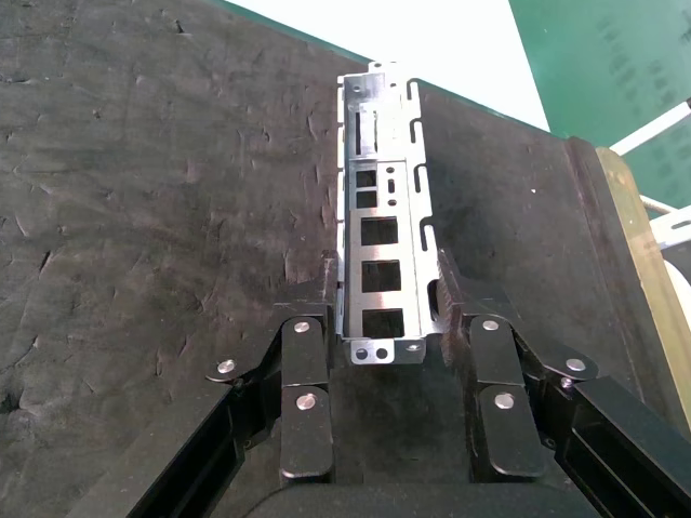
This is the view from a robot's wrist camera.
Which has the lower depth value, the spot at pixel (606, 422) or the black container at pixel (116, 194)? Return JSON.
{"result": "spot at pixel (606, 422)"}
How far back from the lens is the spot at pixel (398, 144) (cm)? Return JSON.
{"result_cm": 19.1}
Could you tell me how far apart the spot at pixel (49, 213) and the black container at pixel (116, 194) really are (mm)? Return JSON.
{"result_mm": 20}
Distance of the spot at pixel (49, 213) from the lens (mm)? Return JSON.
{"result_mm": 143}
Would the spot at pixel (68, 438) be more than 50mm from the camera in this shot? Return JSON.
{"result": true}
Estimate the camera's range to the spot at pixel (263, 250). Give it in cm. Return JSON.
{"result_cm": 17.6}
